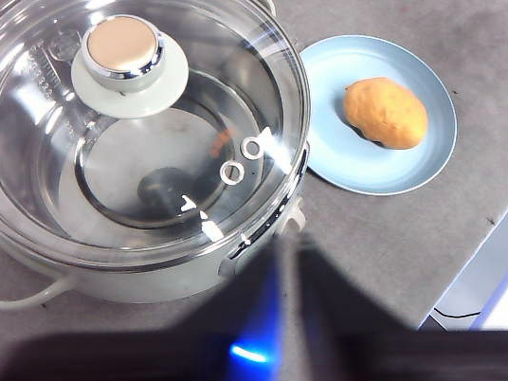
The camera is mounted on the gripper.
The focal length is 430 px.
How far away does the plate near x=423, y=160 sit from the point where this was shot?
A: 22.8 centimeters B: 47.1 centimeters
B
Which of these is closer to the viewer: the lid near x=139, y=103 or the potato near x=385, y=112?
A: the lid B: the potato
A
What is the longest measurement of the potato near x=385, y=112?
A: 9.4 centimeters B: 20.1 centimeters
A
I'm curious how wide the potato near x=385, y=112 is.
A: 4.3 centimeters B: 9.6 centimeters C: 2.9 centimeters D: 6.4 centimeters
D
